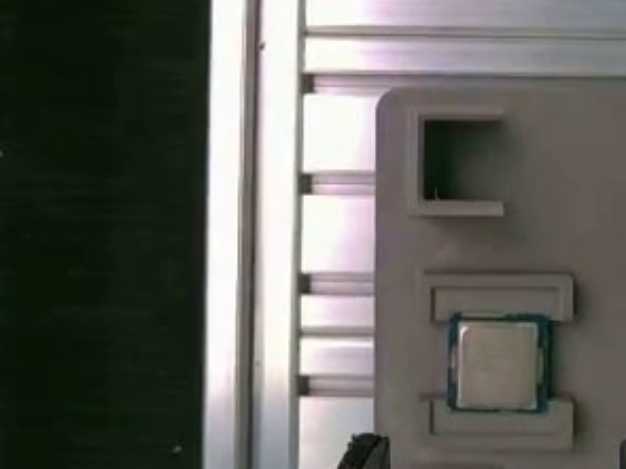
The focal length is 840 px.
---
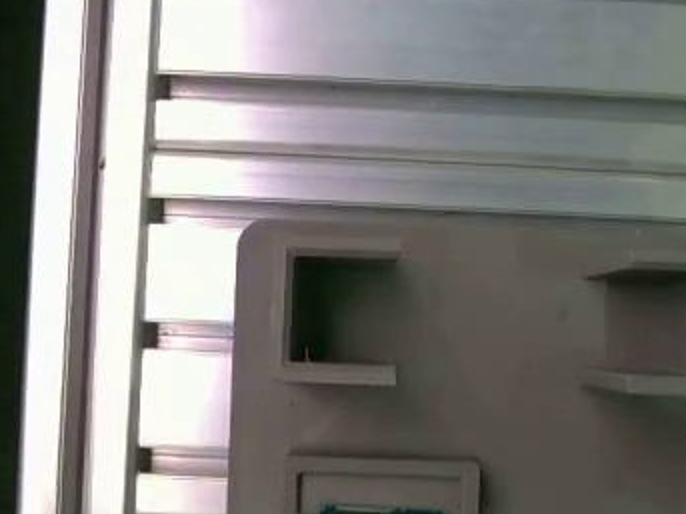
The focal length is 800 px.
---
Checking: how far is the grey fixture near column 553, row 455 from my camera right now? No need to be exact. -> The camera is separated from the grey fixture near column 553, row 455 by 24 cm.
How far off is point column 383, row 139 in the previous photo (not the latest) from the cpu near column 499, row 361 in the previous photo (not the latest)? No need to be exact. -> In the real scene, the cpu near column 499, row 361 in the previous photo (not the latest) and point column 383, row 139 in the previous photo (not the latest) are separated by 10 cm, point to point.
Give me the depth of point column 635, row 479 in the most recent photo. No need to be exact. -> Point column 635, row 479 in the most recent photo is at a depth of 24 cm.
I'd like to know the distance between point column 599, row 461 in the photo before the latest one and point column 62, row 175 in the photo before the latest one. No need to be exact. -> Point column 599, row 461 in the photo before the latest one and point column 62, row 175 in the photo before the latest one sit about 106 cm from each other.
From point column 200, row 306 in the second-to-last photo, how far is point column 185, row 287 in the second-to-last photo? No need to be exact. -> The distance of point column 200, row 306 in the second-to-last photo from point column 185, row 287 in the second-to-last photo is about 3 cm.
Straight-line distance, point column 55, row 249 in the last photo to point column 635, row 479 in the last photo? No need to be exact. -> The actual distance between point column 55, row 249 in the last photo and point column 635, row 479 in the last photo is close to 20 cm.
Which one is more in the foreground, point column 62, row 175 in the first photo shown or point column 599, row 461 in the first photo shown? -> Looking at point column 62, row 175 in the first photo shown and point column 599, row 461 in the first photo shown, what sits nearer the lens is point column 599, row 461 in the first photo shown.
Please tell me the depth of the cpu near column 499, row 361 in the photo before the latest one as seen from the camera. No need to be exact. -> The depth of the cpu near column 499, row 361 in the photo before the latest one is 31 cm.
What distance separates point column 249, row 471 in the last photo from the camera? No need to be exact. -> In camera coordinates, point column 249, row 471 in the last photo has a depth of 24 cm.
